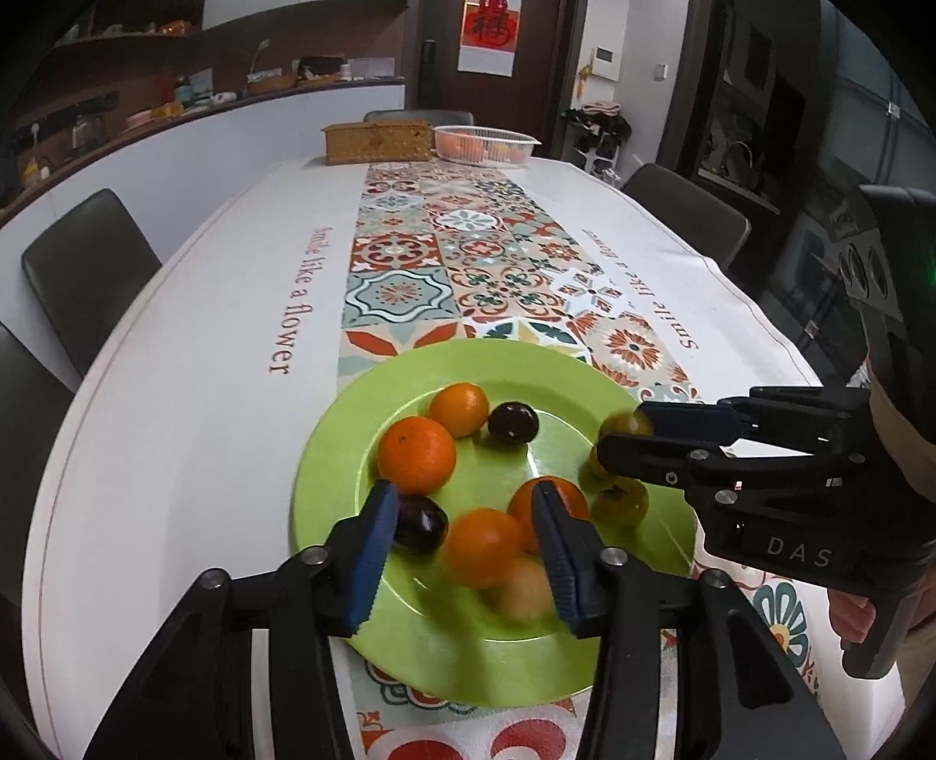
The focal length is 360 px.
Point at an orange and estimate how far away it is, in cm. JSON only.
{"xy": [414, 449], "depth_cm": 16.8}
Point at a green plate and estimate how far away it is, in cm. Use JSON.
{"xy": [430, 634], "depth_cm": 13.2}
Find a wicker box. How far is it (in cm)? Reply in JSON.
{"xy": [378, 141], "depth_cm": 66.2}
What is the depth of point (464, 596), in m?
0.152
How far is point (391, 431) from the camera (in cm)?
17.6
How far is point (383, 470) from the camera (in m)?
0.170
